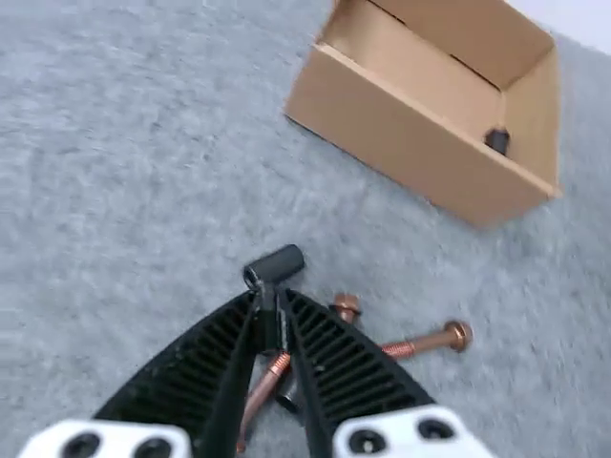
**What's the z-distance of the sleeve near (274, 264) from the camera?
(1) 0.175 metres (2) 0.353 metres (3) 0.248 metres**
3

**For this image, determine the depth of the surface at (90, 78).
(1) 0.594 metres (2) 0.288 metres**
2

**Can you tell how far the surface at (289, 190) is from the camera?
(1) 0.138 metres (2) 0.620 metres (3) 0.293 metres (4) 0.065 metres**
3

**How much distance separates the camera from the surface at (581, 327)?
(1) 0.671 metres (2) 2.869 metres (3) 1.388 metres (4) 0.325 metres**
4

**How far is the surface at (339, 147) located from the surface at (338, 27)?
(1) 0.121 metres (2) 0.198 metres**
1

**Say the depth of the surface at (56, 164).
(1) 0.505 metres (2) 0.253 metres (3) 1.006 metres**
2

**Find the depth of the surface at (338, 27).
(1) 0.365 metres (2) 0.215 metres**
1

